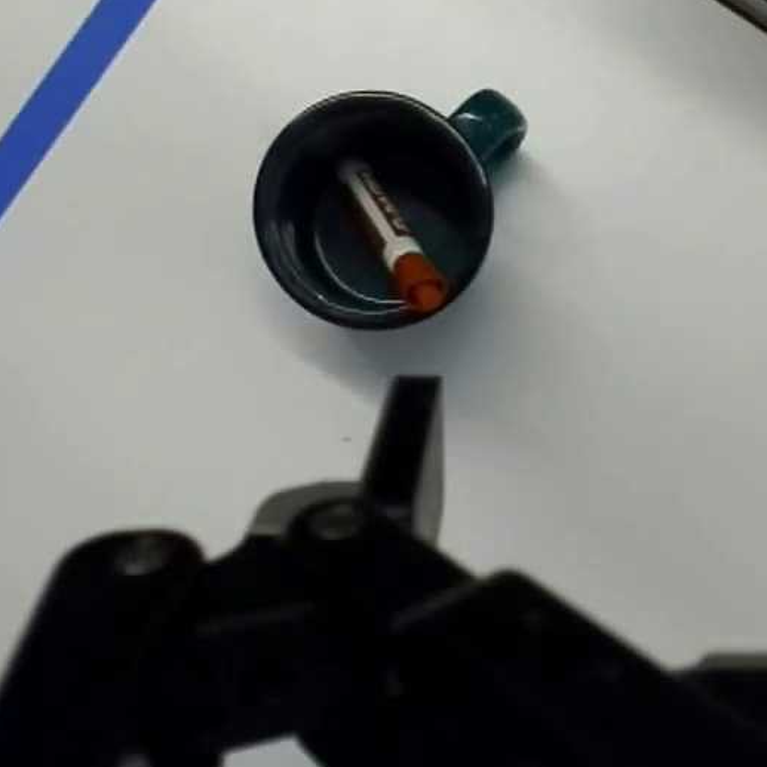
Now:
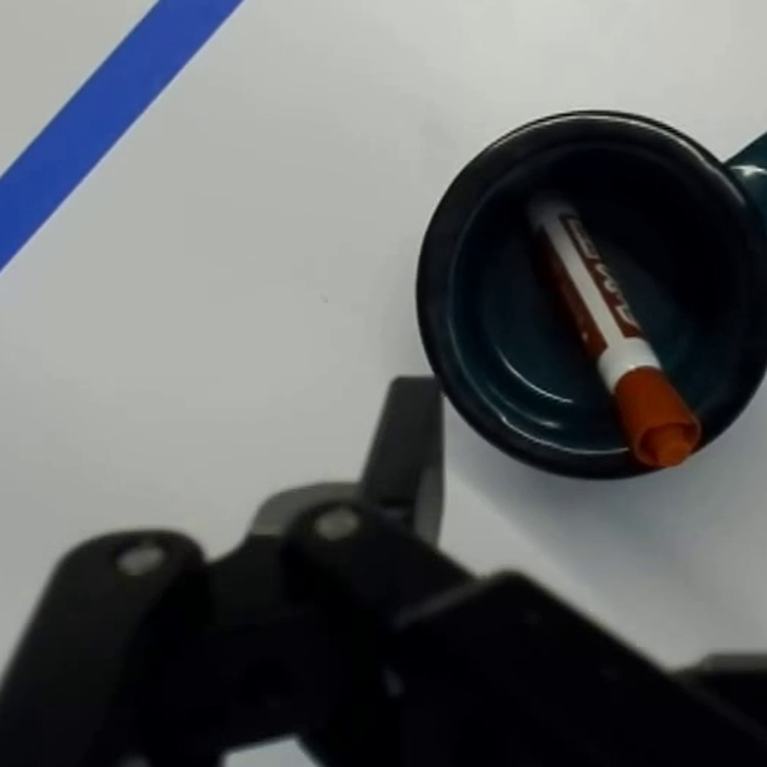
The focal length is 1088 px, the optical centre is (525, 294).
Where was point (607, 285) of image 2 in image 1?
[387, 208]
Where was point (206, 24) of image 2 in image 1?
[92, 72]
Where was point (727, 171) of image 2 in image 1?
[450, 121]
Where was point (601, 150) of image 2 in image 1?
[369, 119]
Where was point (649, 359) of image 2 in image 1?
[413, 247]
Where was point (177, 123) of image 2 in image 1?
[80, 146]
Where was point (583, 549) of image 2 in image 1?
hidden
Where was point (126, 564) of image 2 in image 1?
on the gripper
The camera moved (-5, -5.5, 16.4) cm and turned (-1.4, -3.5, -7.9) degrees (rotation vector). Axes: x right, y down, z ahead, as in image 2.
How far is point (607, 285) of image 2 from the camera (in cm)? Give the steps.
In image 1: (387, 208)
Lens distortion: small
Without the rotation = (387, 208) rotated by (1.4, 3.5, 7.9) degrees = (469, 168)
Disparity in x = 469 - 607 = -138 px
Pixels from centre = 469 - 525 = -56 px
Depth = (focal length × move right - pixels from centre × move ahead) / disparity = (1088 × (-5) - (-56) × 16.4) / (-138) = (-5440 - (-918.4)) / (-138) = -4521.6 / (-138) = 32.8 cm
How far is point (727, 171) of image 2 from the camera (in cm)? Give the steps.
In image 1: (450, 121)
Lens distortion: small
Without the rotation = (450, 121) rotated by (1.4, 3.5, 7.9) degrees = (543, 90)
Disparity in x = 543 - 727 = -184 px
Pixels from centre = 543 - 525 = 18 px
Depth = (focal length × move right - pixels from centre × move ahead) / disparity = (1088 × (-5) - 18 × 16.4) / (-184) = (-5440 - 295.2) / (-184) = -5735.2 / (-184) = 31.2 cm
